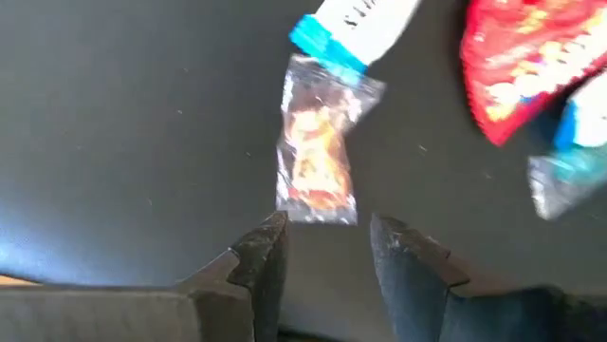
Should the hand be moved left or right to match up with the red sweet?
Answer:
right
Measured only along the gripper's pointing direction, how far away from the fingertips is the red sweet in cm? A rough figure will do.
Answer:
4cm
